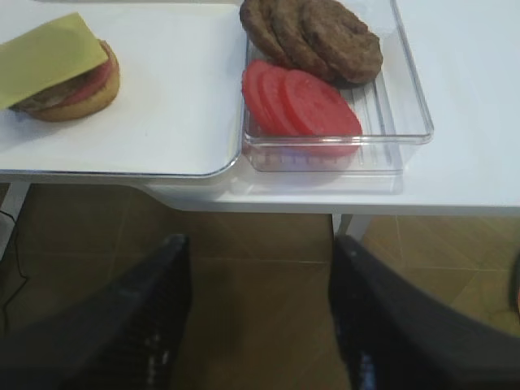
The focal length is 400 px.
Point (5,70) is 4.3 cm above the work surface.
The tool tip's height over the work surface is 15.3 cm.
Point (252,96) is 5.9 cm above the work surface.
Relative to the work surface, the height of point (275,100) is 5.7 cm.
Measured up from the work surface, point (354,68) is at 3.6 cm.
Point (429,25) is 0.0 cm above the work surface.
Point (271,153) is 2.8 cm above the work surface.
